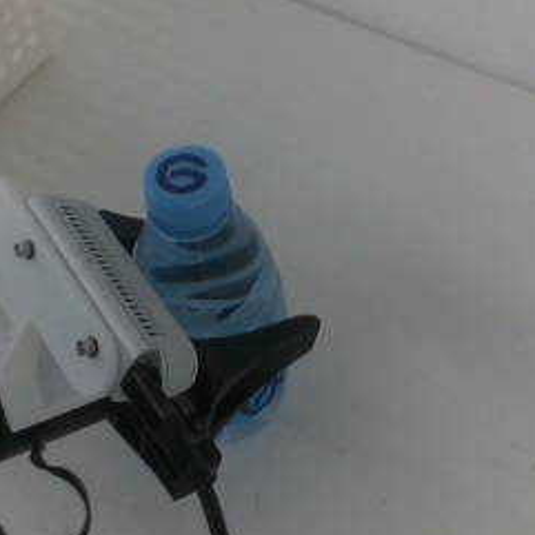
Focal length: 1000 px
Does the blue cap seen at column 187, row 174 need to be pushed right or left to be horizontally centred in the photo? Right.
is the blue cap seen at column 187, row 174 less than 1.4 cm across
Write 1 for yes and 0 for no. 0
